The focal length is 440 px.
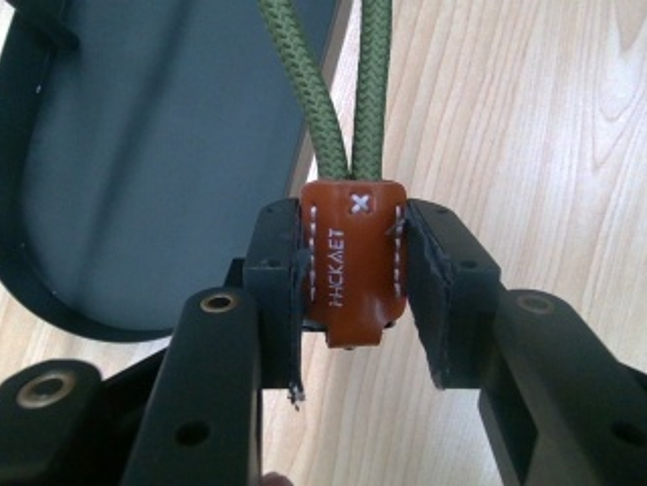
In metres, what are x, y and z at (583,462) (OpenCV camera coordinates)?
(0.029, 0.024, 0.048)

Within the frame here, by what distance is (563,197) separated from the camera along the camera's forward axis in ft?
0.816

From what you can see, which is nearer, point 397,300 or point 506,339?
point 506,339

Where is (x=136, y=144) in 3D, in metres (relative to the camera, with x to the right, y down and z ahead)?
(-0.105, -0.055, 0.247)

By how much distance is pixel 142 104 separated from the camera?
0.247 m

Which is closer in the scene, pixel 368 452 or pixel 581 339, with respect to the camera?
pixel 581 339

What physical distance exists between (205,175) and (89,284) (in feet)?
0.287

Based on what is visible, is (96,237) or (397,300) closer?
(397,300)

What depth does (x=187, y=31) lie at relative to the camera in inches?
9.82

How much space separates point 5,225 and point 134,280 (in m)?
0.072

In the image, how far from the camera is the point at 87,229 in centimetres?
24.4

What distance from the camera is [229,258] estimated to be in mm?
244

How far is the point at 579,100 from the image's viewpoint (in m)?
0.251

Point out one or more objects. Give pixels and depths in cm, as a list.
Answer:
- light wooden table [587, 152]: 25.0 cm

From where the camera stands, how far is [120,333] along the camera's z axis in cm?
23.2

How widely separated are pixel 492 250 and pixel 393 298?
0.544 ft

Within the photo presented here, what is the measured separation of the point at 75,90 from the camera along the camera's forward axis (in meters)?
0.247

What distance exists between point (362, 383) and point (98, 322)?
0.490 ft
